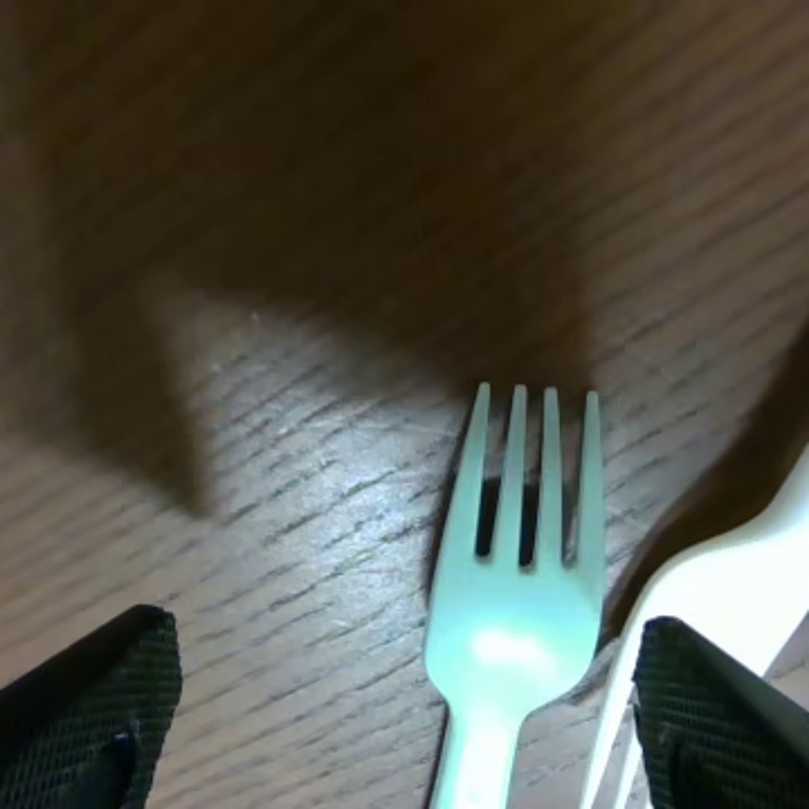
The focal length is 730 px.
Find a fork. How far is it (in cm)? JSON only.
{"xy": [515, 610], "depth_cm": 10.2}
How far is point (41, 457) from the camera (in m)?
0.107
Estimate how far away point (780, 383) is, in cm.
10.3
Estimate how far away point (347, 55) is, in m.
0.087
